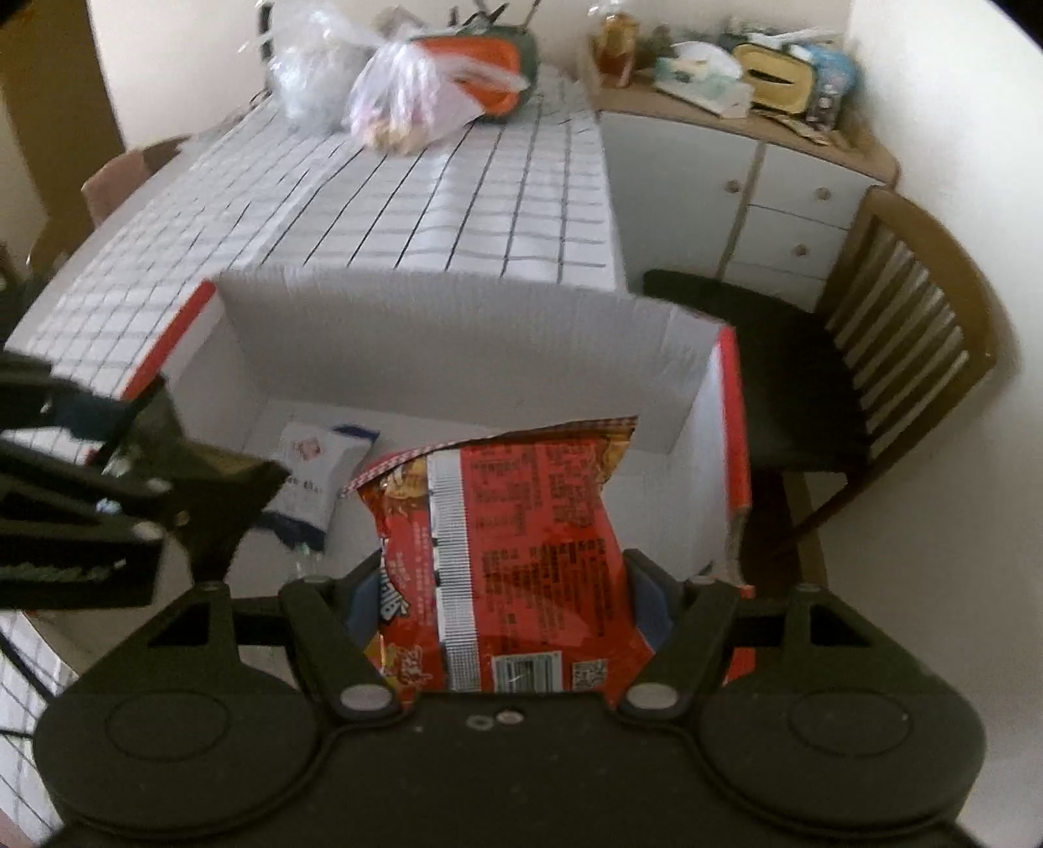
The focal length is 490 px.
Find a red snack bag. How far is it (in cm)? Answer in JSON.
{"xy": [505, 590], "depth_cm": 11.1}
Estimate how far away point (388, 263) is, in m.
0.386
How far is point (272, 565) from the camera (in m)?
0.236
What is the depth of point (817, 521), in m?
0.812
